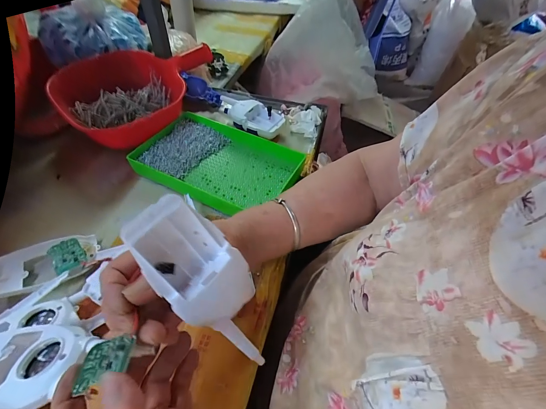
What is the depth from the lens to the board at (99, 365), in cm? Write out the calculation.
Opposite edges: (72, 395), (135, 336)
Real size parallel to the image plane ≈ 5.8 cm
Size in pixels = √((135 - 72)² + (395 - 336)²) = 86 px
Focal length ≈ 280 px
Distance = focal length × real size / size in pixels = 280 × 5.8 / 86 = 18.9 cm
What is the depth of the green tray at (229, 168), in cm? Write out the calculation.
Opposite edges: (149, 139), (285, 190)
Real size parallel to the image plane ≈ 23.2 cm
Size in pixels = √((285 - 149)² + (190 - 139)²) = 145 px
Distance = focal length × real size / size in pixels = 280 × 23.2 / 145 = 44.8 cm
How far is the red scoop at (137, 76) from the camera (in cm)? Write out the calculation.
Opposite edges: (52, 75), (210, 61)
Real size parallel to the image plane ≈ 28.8 cm
Size in pixels = √((210 - 52)² + (75 - 61)²) = 159 px
Distance = focal length × real size / size in pixels = 280 × 28.8 / 159 = 50.7 cm
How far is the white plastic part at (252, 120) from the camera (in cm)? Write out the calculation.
Opposite edges: (220, 98), (285, 123)
Real size parallel to the image plane ≈ 13.2 cm
Size in pixels = √((285 - 220)² + (123 - 98)²) = 70 px
Distance = focal length × real size / size in pixels = 280 × 13.2 / 70 = 52.8 cm
